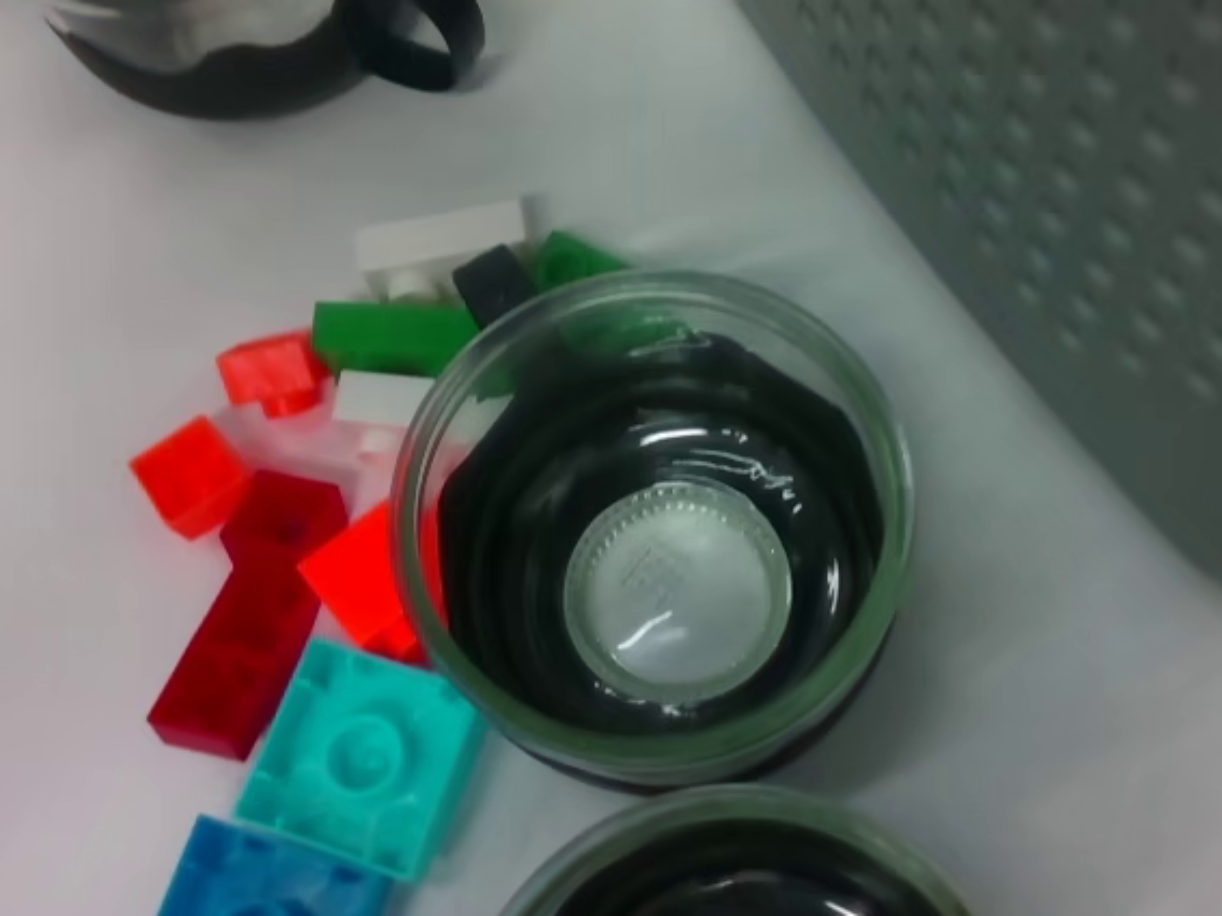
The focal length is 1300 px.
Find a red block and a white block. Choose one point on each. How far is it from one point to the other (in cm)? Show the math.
Red block: pixel (195, 477), depth ≈ 23.3 cm
White block: pixel (404, 259), depth ≈ 24.4 cm
Difference in the image plane ≈ 5.3 cm
Depth difference = 24.4 - 23.3 = 1.1 cm
Distance = sqrt(difference in the image plane^2 + depth difference^2) = sqrt(5.3^2 + 1.1^2) = 5.4 cm
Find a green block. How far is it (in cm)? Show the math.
Pixel: (367, 337)
Edges: (395, 371), (397, 304)
Size in the image = sqrt((397 - 395)^2 + (371 - 304)^2) = 67 px
True size ≈ 1.2 cm
Distance from the camera = focal length * true size / size in the image = 1300 * 1.2 / 67 = 23.3 cm
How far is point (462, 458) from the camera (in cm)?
21.2
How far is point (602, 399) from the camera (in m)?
0.219
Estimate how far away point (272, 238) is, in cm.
26.3
